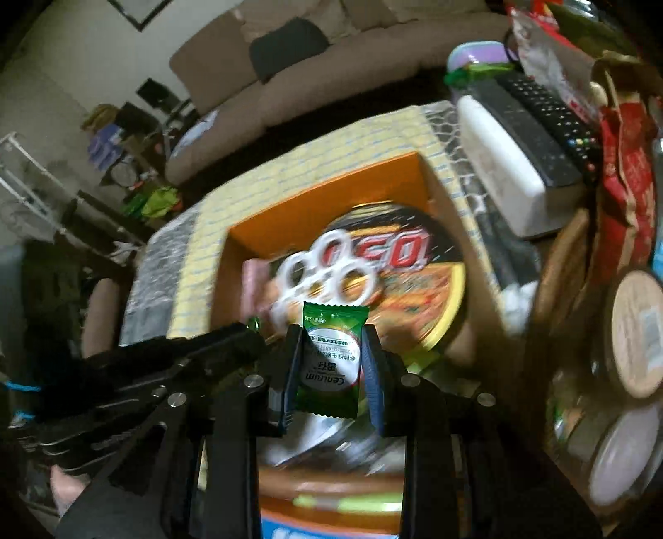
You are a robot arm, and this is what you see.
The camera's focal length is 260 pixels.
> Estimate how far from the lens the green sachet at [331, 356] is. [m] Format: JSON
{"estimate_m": 0.12}
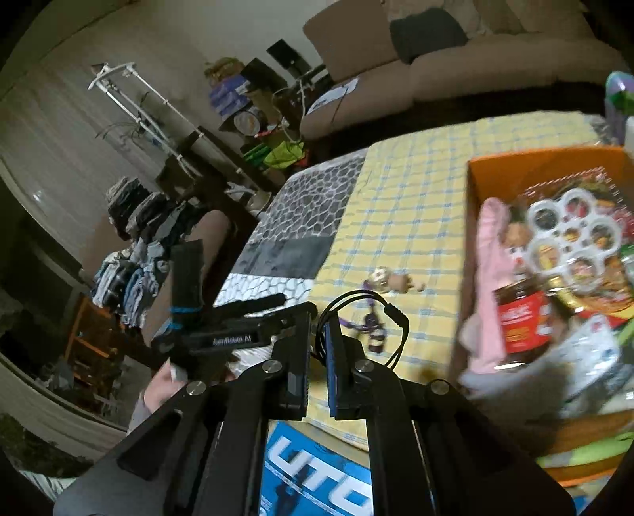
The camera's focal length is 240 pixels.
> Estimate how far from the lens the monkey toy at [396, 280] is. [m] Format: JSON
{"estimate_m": 0.30}
